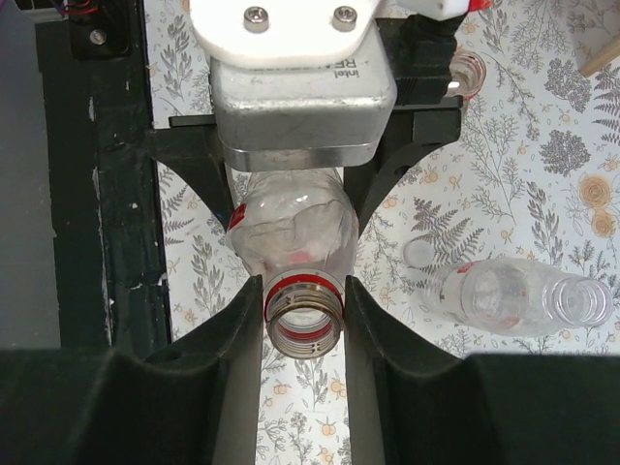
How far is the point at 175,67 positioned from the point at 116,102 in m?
0.083

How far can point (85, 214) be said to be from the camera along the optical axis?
0.439 meters

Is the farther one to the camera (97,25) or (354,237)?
(97,25)

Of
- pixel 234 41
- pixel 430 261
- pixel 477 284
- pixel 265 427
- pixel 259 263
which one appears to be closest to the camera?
pixel 265 427

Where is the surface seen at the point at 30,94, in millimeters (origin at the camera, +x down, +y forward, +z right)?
(-172, 455, -338)

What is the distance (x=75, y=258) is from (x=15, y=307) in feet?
0.277

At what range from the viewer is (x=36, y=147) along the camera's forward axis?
44.7 centimetres

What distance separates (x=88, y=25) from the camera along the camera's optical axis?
0.458 m

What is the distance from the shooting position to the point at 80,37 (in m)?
0.458

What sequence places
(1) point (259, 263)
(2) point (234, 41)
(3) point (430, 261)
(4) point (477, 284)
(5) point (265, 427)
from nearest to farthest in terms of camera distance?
(5) point (265, 427), (2) point (234, 41), (1) point (259, 263), (4) point (477, 284), (3) point (430, 261)

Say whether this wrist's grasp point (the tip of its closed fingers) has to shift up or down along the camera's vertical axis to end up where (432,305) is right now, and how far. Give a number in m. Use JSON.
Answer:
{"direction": "down", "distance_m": 0.061}

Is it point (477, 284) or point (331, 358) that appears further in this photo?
point (477, 284)

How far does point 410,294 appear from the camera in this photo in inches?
17.30

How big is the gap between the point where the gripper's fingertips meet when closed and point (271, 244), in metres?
0.030

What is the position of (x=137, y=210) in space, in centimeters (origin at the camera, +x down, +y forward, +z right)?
(-3.1, 44.5, -20.3)

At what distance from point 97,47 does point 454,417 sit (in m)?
0.561

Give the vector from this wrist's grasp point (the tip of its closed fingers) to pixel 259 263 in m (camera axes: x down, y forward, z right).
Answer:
(-0.007, 0.019, -0.021)

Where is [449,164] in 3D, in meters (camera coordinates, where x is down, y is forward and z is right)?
(-0.088, 0.459, 0.169)

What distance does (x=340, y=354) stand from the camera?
0.076 meters

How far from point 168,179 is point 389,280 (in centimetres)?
28.5

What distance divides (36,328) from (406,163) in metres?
0.451

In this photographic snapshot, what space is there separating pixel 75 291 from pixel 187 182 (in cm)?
34.2

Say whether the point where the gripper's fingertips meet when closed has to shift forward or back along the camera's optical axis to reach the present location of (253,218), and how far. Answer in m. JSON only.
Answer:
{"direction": "forward", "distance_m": 0.027}

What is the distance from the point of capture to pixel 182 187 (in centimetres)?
44.5

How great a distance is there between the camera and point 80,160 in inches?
17.57

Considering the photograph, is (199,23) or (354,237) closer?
(199,23)

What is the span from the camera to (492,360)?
0.035 m
